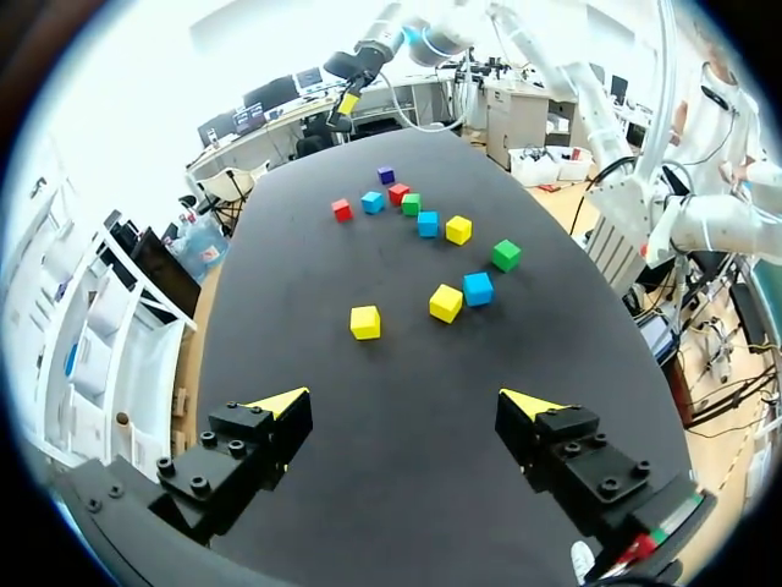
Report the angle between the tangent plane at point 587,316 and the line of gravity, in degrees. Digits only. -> 90
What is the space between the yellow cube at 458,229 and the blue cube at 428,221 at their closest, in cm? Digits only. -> 1.3
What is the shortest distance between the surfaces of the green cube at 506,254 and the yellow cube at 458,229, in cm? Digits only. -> 5.2
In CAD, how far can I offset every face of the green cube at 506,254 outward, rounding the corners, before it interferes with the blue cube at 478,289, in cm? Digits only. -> 4.3
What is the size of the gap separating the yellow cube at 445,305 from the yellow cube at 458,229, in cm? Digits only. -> 10.1
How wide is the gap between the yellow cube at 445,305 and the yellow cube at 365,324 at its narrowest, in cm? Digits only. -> 6.1
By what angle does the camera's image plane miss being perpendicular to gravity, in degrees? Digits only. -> 38
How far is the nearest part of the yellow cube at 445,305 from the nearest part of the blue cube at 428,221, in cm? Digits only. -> 12.5
